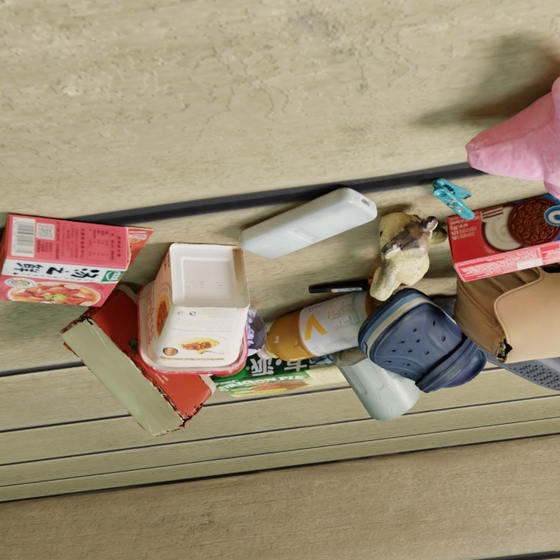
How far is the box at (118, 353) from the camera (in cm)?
81.3
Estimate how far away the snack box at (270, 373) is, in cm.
110.3
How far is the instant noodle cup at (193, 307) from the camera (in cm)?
75.0
